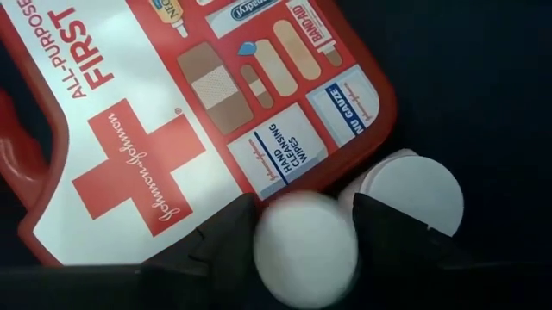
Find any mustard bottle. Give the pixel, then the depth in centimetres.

I can't spot any mustard bottle.

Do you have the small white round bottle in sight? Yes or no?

Yes.

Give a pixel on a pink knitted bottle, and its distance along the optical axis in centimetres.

This image doesn't seem to have a pink knitted bottle in it.

